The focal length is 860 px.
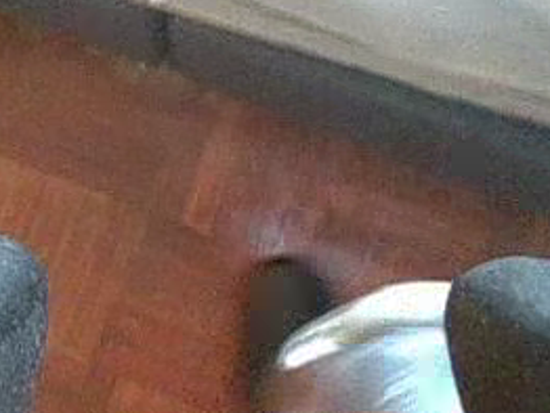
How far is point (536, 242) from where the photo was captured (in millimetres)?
679

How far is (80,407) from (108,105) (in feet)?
0.79

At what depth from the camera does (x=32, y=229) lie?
0.65 meters

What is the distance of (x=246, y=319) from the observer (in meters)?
0.65

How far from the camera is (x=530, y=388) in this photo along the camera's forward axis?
8.5 cm

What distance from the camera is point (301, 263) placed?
2.182 feet

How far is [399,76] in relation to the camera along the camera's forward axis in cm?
40.1

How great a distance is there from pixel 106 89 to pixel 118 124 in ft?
0.10

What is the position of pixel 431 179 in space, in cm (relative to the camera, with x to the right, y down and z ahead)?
(11.9, -2.1, 67.3)

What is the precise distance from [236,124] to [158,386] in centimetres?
21.6

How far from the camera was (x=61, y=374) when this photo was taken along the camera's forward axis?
65.7 centimetres

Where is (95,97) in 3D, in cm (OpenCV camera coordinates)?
(-14.2, -8.5, 65.1)

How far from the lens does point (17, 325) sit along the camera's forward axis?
83 millimetres

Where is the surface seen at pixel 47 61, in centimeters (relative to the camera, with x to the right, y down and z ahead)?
(-17.9, -11.3, 64.8)

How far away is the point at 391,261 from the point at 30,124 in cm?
30.3

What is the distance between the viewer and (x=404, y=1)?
0.31 m
